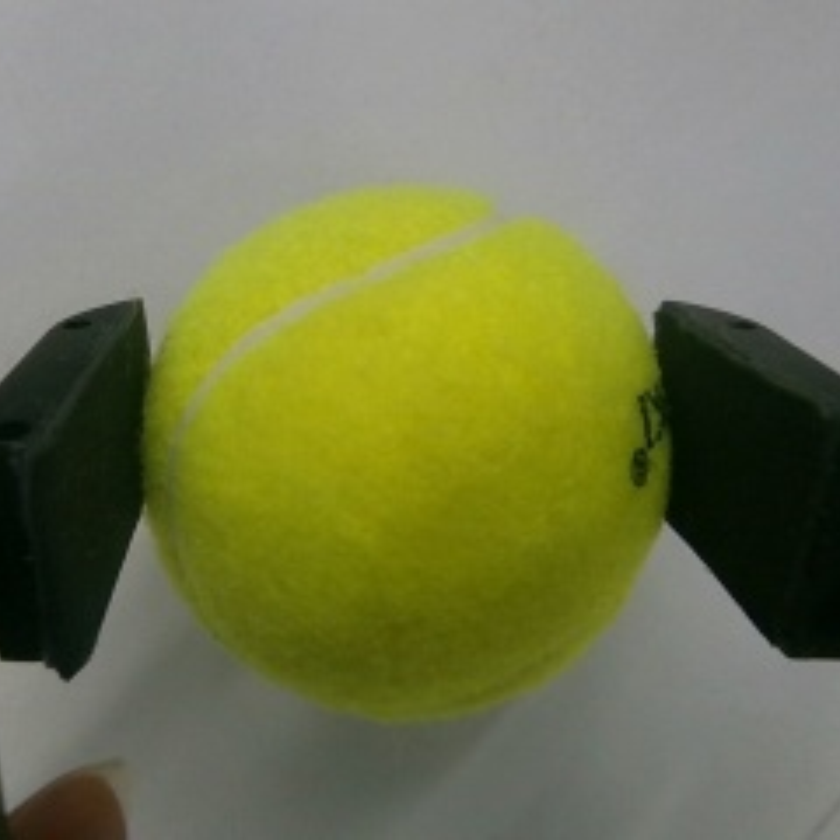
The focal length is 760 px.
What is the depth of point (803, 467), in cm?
7.6
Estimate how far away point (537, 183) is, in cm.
15.5
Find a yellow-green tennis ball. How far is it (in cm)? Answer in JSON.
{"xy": [407, 449], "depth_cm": 6.8}
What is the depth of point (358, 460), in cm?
6.8
